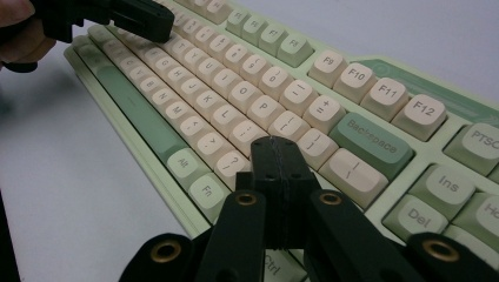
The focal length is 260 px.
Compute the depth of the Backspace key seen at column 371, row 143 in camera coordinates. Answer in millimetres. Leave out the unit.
122
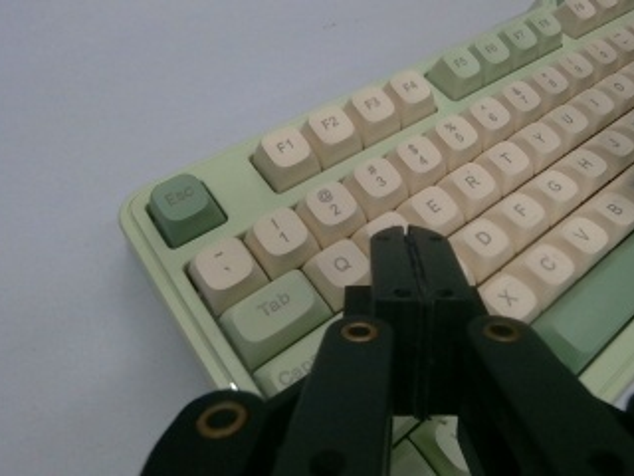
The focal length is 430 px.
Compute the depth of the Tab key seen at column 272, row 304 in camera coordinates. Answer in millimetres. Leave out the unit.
120
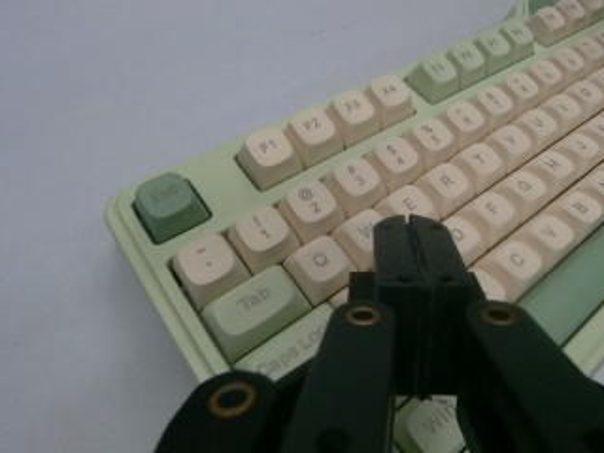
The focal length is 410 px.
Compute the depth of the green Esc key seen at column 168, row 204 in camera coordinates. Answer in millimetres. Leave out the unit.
128
